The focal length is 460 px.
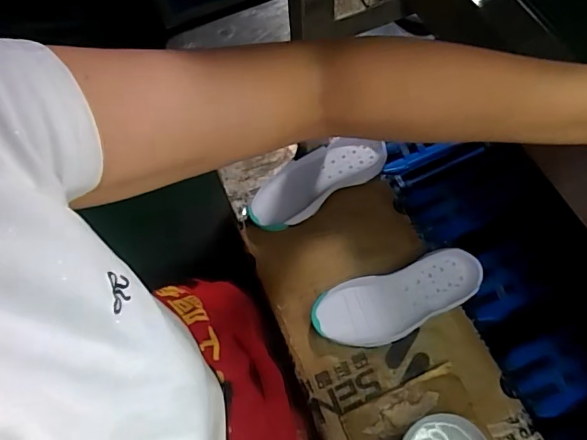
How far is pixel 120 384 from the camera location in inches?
9.30

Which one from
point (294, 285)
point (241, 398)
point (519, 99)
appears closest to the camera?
point (519, 99)

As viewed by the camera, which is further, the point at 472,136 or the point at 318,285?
the point at 318,285

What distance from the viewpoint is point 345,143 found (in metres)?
0.757

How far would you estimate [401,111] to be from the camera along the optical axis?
296 mm

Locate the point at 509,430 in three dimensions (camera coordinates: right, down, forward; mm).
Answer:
(279, 270, 609)

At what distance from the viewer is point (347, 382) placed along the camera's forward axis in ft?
2.121

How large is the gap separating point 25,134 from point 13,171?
1.7 centimetres

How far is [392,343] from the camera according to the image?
2.150ft

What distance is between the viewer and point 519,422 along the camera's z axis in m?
0.613

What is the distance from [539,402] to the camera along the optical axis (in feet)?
2.172

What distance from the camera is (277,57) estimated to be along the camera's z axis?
0.291 meters

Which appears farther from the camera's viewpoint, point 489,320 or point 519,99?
point 489,320

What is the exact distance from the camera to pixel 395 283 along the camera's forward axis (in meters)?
0.660

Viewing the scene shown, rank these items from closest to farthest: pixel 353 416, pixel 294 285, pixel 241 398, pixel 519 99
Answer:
pixel 519 99 → pixel 241 398 → pixel 353 416 → pixel 294 285

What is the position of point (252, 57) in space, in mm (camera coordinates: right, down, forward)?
(-25, -102, 285)

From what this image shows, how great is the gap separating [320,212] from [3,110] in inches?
22.45

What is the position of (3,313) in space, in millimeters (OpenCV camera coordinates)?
(-114, 36, 194)

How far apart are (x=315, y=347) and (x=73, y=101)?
0.526 meters

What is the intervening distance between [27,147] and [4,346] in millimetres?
80

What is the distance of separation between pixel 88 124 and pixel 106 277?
2.87 inches

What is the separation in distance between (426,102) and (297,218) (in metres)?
0.437

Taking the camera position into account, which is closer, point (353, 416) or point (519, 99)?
point (519, 99)
